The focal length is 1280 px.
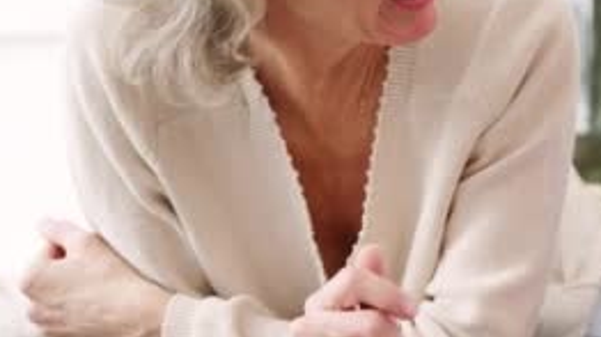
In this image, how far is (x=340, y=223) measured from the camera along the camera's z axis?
4.23 feet

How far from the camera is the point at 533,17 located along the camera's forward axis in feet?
3.85

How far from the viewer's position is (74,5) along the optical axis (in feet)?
10.1

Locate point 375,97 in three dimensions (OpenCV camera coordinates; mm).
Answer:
(74, -70, 1261)

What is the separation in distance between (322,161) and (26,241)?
2089 mm

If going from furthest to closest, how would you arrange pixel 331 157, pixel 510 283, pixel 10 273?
pixel 10 273
pixel 331 157
pixel 510 283

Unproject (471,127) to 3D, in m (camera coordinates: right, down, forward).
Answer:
(0.15, -0.04, 1.14)

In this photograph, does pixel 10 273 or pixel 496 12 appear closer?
pixel 496 12

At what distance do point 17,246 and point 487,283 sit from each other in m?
2.34

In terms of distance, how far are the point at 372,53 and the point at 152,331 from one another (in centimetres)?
35

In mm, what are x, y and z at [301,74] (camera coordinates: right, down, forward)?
(1, -93, 1261)

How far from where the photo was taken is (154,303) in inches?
45.6

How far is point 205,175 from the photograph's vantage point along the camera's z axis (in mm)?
1199

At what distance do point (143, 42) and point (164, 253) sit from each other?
7.7 inches

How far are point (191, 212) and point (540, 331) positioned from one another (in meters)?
0.38

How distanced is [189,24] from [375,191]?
9.1 inches

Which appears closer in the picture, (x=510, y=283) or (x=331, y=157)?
(x=510, y=283)

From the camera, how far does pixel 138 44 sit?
3.89 feet

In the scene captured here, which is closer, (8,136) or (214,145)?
(214,145)

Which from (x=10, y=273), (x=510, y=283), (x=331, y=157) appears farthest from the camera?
(x=10, y=273)

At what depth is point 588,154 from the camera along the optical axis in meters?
2.06

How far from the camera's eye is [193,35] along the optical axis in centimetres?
117

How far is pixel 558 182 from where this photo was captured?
3.74ft
